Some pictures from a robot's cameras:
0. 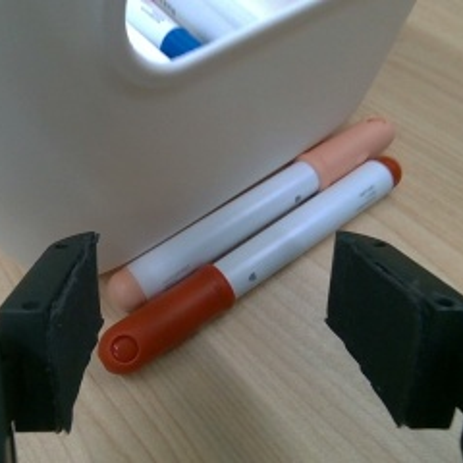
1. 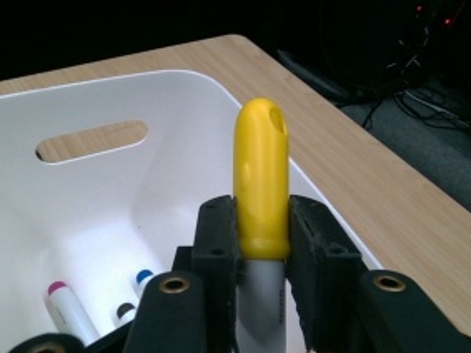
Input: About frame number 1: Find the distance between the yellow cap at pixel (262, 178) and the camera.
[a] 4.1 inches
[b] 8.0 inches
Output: [a]
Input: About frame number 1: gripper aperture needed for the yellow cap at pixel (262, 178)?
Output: 0.7 inches
